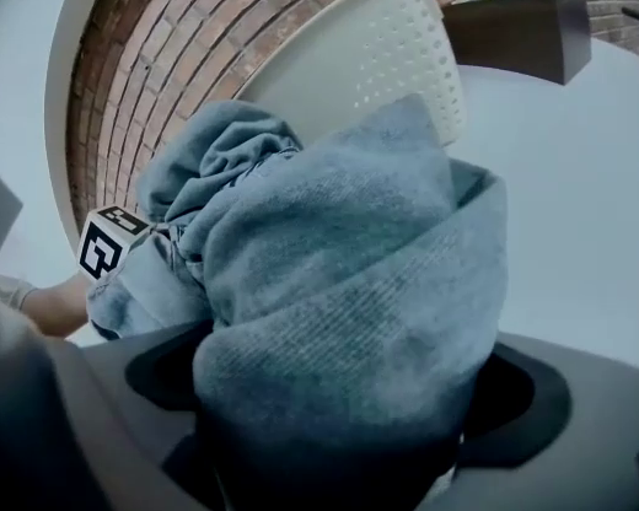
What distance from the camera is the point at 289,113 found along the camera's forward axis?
0.319 m

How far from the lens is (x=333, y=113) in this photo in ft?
1.011

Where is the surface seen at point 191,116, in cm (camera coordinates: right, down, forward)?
(-35.2, -36.1, 36.6)

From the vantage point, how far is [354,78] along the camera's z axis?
0.784ft

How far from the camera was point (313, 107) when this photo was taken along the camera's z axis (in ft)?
0.992

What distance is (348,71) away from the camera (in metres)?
0.231

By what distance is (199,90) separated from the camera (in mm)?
315

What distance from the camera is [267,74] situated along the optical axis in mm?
305

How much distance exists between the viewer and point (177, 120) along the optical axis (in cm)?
36.9

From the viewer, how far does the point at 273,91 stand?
28.1cm
